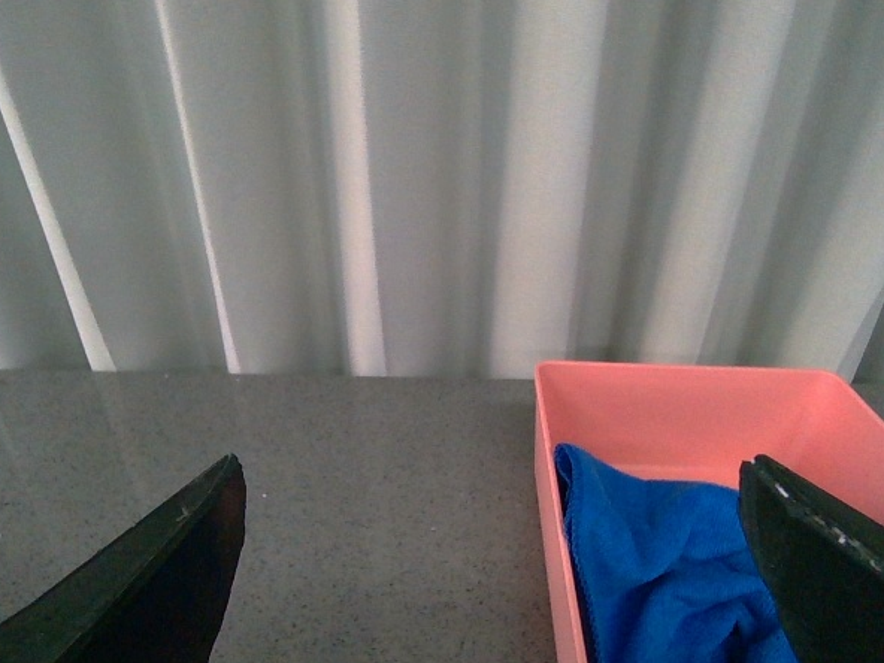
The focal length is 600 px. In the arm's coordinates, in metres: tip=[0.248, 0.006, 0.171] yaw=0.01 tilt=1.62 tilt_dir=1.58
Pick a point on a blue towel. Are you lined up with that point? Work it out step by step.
Blue towel: at (656, 571)
Spot straight below the gripper: below the picture
Gap right in the picture ≈ 0.121 m
Gap up in the picture ≈ 0.171 m
Picture right, in the arm's axes = (cos(yaw), sin(yaw)) = (cos(0.01), sin(0.01)) = (1.000, 0.010)
Picture up, in the arm's axes = (-sin(yaw), cos(yaw)) = (-0.010, 1.000)
Move = gap right × picture right + gap up × picture up = 0.121 × (1.000, 0.010) + 0.171 × (-0.010, 1.000) = (0.119, 0.172) m
Goal = tip + move = (0.248, 0.006) + (0.119, 0.172) = (0.367, 0.178) m
Length of the move = √(0.119² + 0.172²) = 0.209 m
Lined up (within 0.02 m)? 0.209 ≥ 0.02, so no
